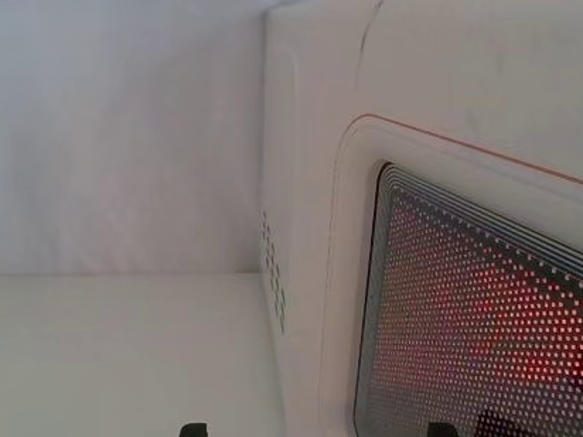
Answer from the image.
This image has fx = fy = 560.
Q: Is pixel (494, 122) farther from the camera than pixel (395, 253)? Answer yes or no.
A: no
Q: Which object lies further away from the lens, pixel (545, 85) or pixel (0, 136)?
A: pixel (0, 136)
Q: Depth reading at pixel (72, 112)?
A: 19.7 in
Q: How far is pixel (252, 17) from me, looking through this camera?
A: 19.4 in
Q: Let me know the depth of pixel (50, 335).
A: 17.5 in
Q: Please give distance of pixel (252, 17) from pixel (0, 136).
A: 9.7 in
